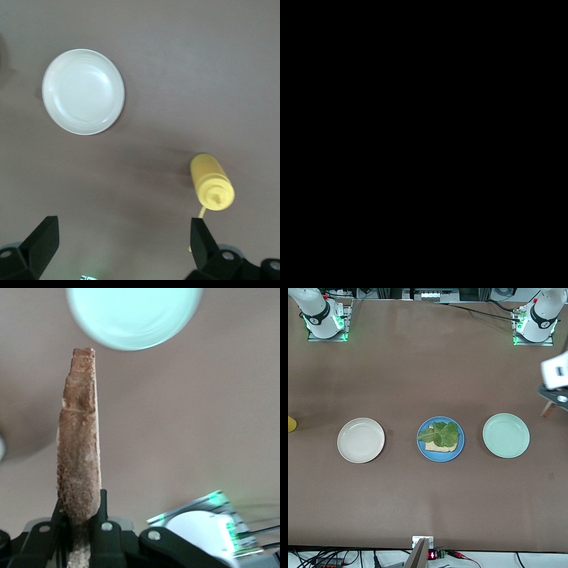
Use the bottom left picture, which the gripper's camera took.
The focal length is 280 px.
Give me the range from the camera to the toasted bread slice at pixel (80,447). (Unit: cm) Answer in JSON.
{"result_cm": 12.5}

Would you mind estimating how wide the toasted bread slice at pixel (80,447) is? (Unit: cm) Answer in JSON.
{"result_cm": 1.9}

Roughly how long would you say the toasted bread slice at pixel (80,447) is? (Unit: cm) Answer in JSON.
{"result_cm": 8.5}

